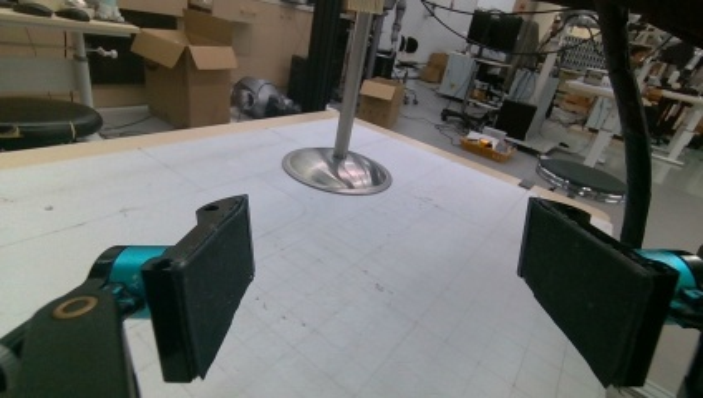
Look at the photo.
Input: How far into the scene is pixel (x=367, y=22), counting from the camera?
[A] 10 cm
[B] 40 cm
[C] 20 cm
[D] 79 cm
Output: [B] 40 cm
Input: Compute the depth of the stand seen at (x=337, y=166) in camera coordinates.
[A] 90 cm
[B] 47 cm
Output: [B] 47 cm
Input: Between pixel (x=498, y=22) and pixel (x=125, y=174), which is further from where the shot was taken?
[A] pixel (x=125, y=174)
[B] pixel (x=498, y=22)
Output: [B] pixel (x=498, y=22)
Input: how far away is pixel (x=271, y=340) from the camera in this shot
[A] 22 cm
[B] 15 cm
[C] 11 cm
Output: [A] 22 cm
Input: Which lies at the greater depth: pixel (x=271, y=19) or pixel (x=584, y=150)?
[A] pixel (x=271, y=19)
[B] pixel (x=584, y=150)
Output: [B] pixel (x=584, y=150)
